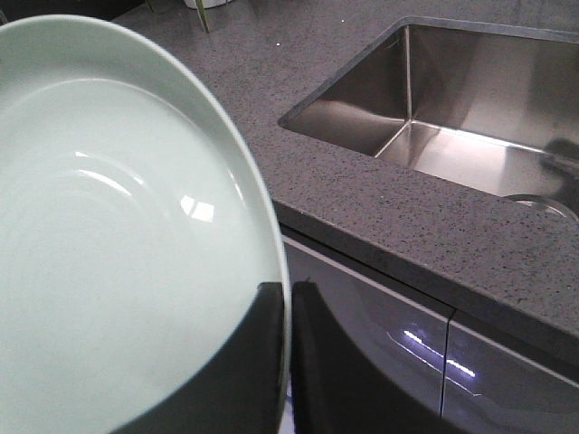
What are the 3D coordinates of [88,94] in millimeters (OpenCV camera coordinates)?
(-71, -39, 160)

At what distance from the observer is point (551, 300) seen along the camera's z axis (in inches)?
13.66

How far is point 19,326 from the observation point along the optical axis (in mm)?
152

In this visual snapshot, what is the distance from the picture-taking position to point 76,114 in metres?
0.161

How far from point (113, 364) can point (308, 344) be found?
88mm

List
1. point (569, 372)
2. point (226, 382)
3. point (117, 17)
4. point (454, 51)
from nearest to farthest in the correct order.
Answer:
point (226, 382), point (569, 372), point (454, 51), point (117, 17)

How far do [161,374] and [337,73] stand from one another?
60.1 cm

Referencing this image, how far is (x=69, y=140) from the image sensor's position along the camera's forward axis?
0.531 ft

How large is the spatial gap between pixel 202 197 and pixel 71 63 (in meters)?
0.065

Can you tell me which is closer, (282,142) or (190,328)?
(190,328)

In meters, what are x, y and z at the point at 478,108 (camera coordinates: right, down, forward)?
(0.332, -0.166, 0.783)

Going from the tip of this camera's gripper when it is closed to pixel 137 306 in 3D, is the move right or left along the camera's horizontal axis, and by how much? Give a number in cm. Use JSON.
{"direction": "left", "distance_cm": 5.0}

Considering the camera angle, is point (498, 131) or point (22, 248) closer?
point (22, 248)

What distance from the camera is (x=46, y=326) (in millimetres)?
151

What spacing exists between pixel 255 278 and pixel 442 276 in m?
0.285

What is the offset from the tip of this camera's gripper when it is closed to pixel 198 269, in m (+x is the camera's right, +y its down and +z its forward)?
(-0.030, -0.008, 0.026)

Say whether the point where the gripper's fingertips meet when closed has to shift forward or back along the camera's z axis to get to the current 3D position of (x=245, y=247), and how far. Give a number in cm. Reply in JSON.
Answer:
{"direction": "forward", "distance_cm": 2.3}

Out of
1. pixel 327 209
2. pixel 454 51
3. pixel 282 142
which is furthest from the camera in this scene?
pixel 454 51

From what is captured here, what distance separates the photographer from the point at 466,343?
1.396ft

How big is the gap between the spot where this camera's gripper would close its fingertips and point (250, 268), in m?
0.026

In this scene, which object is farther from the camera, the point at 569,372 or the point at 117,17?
the point at 117,17

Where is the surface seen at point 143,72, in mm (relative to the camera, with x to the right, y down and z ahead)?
(-48, -43, 148)

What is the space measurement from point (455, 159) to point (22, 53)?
2.450 feet

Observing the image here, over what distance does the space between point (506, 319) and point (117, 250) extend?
326mm

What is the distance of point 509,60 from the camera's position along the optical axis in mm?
695

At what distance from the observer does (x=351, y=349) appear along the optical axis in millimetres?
83

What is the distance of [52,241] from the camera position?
0.515 ft
